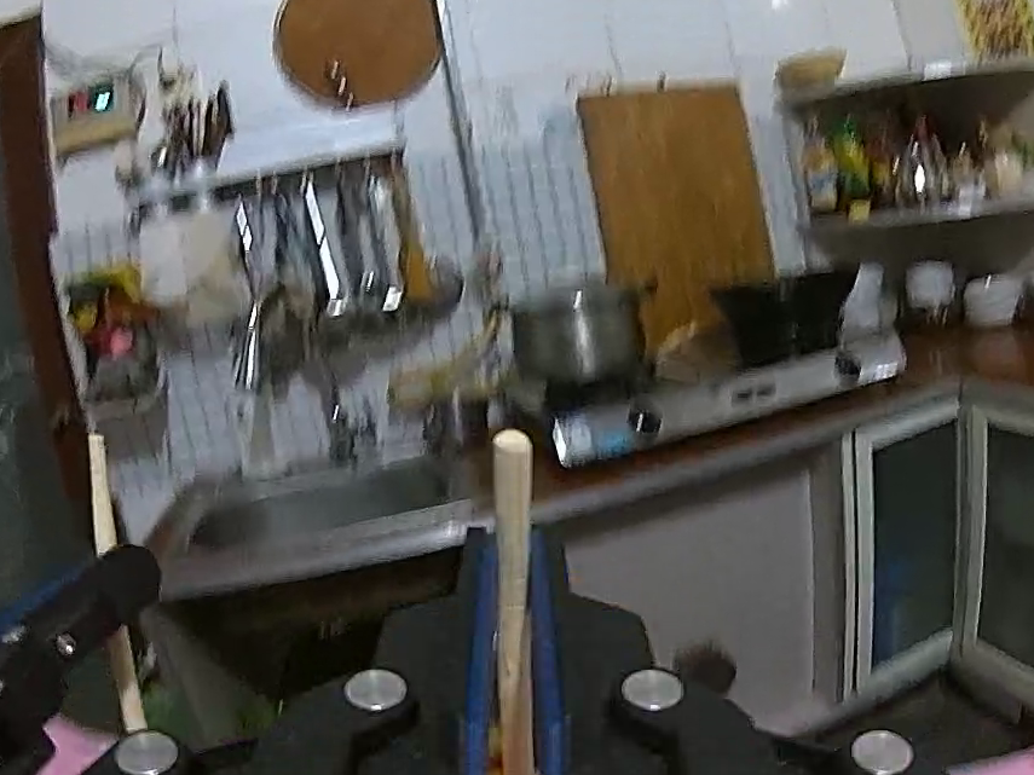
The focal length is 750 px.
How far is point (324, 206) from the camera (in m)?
1.455
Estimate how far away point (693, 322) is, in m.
1.685
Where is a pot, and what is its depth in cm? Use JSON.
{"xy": [582, 335], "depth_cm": 127.8}
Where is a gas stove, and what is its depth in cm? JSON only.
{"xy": [670, 411], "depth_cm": 117.5}
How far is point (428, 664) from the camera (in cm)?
8.5
